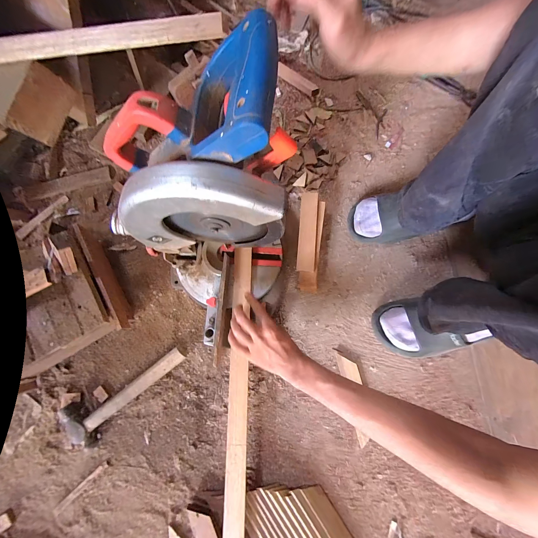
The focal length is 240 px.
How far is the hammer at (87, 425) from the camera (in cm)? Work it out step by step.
Opposite edges: (59, 424), (185, 357)
Physical size across the view ~ 28.6 cm
Apparent size = sqrt((185 - 59)**2 + (424 - 357)**2) = 143 px
Distance = focal length * physical size / apparent size = 240 * 28.6 / 143 = 48.0 cm
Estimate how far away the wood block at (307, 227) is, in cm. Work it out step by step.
Opposite edges: (309, 191), (304, 272)
Physical size across the view ~ 17.3 cm
Apparent size = sqrt((309 - 304)**2 + (272 - 191)**2) = 81 px
Distance = focal length * physical size / apparent size = 240 * 17.3 / 81 = 51.3 cm
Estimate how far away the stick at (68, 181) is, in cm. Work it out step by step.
Opposite edges: (25, 195), (112, 172)
Physical size across the view ~ 21.9 cm
Apparent size = sqrt((112 - 25)**2 + (195 - 172)**2) = 90 px
Distance = focal length * physical size / apparent size = 240 * 21.9 / 90 = 58.4 cm
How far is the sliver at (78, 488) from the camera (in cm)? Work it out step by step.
Opposite edges: (53, 514), (108, 461)
Physical size across the view ~ 14.5 cm
Apparent size = sqrt((108 - 53)**2 + (514 - 461)**2) = 76 px
Distance = focal length * physical size / apparent size = 240 * 14.5 / 76 = 45.8 cm
